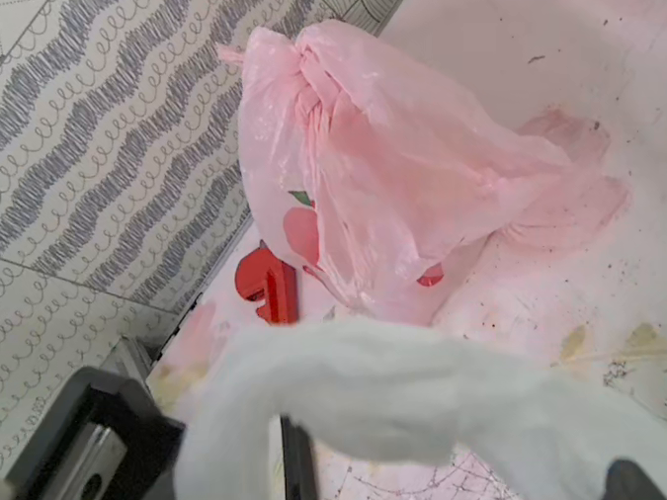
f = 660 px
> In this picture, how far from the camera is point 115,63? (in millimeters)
approximately 575 mm
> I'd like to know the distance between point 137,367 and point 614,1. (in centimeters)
approximately 56.4 cm
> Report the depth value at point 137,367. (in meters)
approximately 0.729 m
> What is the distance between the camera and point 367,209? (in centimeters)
approximately 42.0 cm
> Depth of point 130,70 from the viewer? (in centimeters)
approximately 58.7 cm
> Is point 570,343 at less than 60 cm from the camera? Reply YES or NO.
YES
